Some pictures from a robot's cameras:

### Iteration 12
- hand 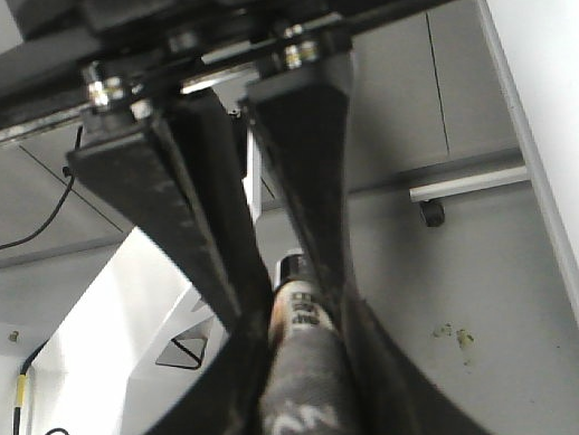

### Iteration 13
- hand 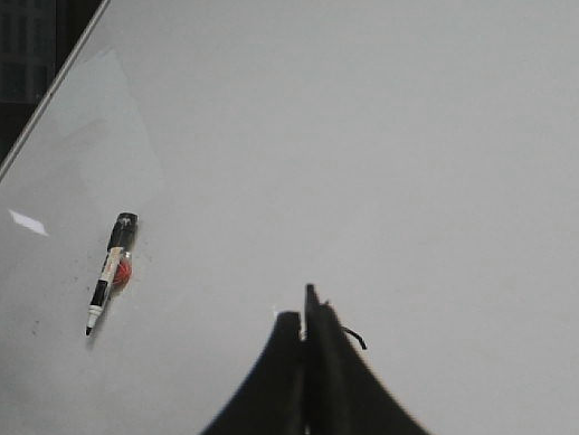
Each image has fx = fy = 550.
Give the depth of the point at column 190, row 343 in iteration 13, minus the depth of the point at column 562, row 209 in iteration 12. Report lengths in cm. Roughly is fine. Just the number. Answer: 10
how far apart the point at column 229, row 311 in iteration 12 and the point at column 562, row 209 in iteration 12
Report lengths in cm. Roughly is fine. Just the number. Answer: 40
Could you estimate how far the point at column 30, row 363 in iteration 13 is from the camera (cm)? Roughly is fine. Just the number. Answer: 65
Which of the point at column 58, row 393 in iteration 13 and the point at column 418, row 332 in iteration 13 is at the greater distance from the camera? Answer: point at column 58, row 393 in iteration 13
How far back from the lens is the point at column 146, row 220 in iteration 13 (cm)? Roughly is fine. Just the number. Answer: 66
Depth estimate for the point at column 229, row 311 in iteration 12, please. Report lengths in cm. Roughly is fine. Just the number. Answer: 14
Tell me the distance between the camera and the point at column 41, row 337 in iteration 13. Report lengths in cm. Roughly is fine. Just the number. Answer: 67
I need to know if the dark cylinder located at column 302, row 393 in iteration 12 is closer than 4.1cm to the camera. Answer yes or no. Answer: No
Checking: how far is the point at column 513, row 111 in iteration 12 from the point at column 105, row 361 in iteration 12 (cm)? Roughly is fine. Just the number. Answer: 47
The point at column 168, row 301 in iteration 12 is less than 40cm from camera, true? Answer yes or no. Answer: No
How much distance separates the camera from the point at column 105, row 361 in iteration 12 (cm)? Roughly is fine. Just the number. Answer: 55
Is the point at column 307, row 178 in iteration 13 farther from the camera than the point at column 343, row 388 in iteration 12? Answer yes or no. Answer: Yes
